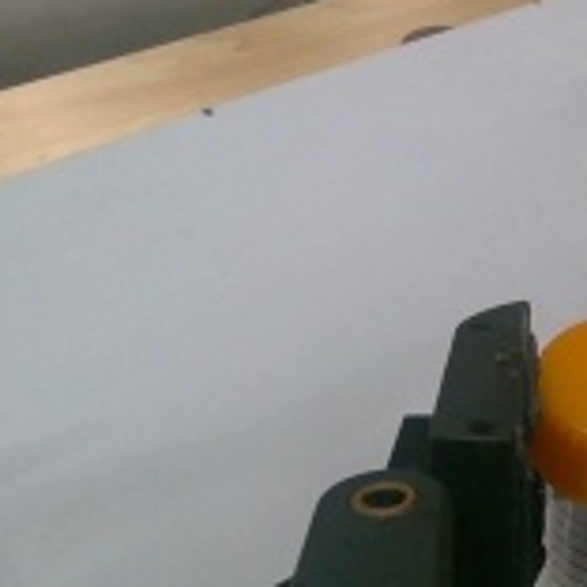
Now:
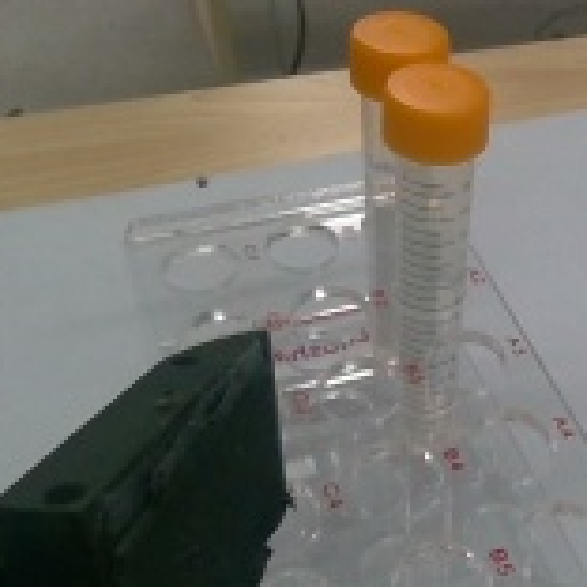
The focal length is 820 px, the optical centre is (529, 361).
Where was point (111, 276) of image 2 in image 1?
out of view
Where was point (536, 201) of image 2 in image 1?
[86, 246]
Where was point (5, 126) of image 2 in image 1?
out of view
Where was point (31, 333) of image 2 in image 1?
out of view
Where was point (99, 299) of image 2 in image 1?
out of view
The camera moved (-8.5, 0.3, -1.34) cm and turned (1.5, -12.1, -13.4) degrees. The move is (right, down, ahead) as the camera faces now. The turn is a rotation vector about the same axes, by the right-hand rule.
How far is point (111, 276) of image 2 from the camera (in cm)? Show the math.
Same point in image 1: out of view, so can't triangulate
Estimated depth ≈ 28.4 cm
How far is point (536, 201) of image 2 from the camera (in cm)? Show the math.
Same point in image 1: (86, 246)
Lens distortion: small
Without the rotation = (86, 246) rotated by (-1.5, 12.1, 13.4) degrees = (321, 204)
Shift in x = 321 - 536 = -215 px
Pixels from centre = 321 - 529 = -208 px
Depth = (focal length * move right - pixels from centre * move ahead) / shift = (820 * (-8.5) - (-208) * (-1.34)) / (-215) = (-6970 - 278.72) / (-215) = -7248.72 / (-215) = 33.7 cm
